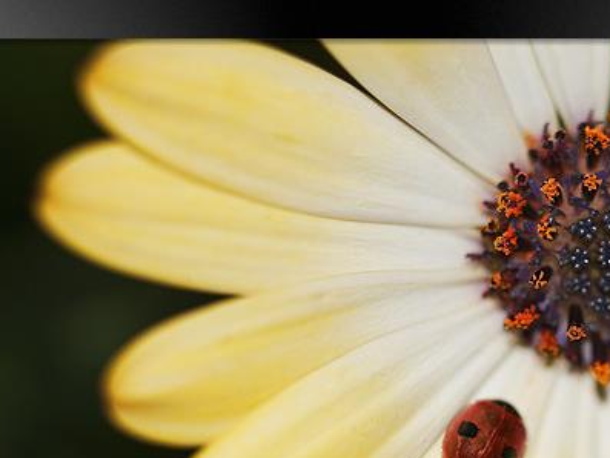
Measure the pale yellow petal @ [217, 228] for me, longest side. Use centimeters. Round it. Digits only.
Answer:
2
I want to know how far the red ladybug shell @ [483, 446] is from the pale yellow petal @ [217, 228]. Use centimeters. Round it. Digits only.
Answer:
2
